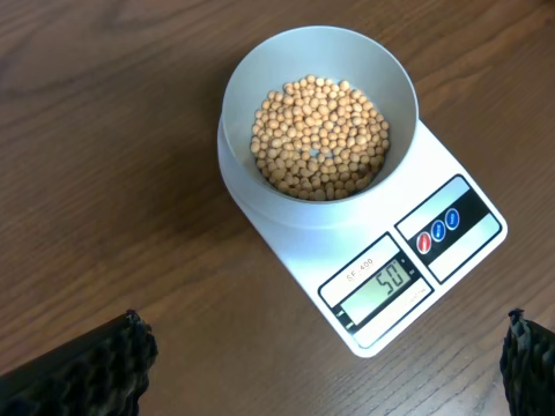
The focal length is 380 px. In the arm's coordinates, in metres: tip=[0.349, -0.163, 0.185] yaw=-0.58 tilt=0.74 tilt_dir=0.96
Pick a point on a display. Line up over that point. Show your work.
Display: at (389, 281)
Going straight down, the gripper lands at: (321, 325)
Gap right in the picture ≈ 0.048 m
Gap up in the picture ≈ 0.031 m
Picture right, in the arm's axes = (cos(yaw), sin(yaw)) = (cos(-0.58), sin(-0.58)) = (0.836, -0.548)
Picture up, in the arm's axes = (-sin(yaw), cos(yaw)) = (0.548, 0.836)
Move = gap right × picture right + gap up × picture up = 0.048 × (0.836, -0.548) + 0.031 × (0.548, 0.836) = (0.057, 0.000) m
Target = tip + move = (0.349, -0.163) + (0.057, 0.000) = (0.406, -0.163) m
Length of the move = √(0.057² + 0.000²) = 0.057 m
Lined up before moving (within 0.02 m)? 0.057 ≥ 0.02, so no
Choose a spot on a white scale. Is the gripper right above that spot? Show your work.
White scale: at (378, 250)
Going straight down, the gripper lands at: (321, 325)
Gap right in the picture ≈ 0.041 m
Gap up in the picture ≈ 0.053 m
Picture right, in the arm's axes = (cos(yaw), sin(yaw)) = (cos(-0.58), sin(-0.58)) = (0.836, -0.548)
Picture up, in the arm's axes = (-sin(yaw), cos(yaw)) = (0.548, 0.836)
Move = gap right × picture right + gap up × picture up = 0.041 × (0.836, -0.548) + 0.053 × (0.548, 0.836) = (0.063, 0.022) m
Target = tip + move = (0.349, -0.163) + (0.063, 0.022) = (0.412, -0.141) m
Length of the move = √(0.063² + 0.022²) = 0.067 m
Lined up (within 0.02 m)? 0.067 ≥ 0.02, so no
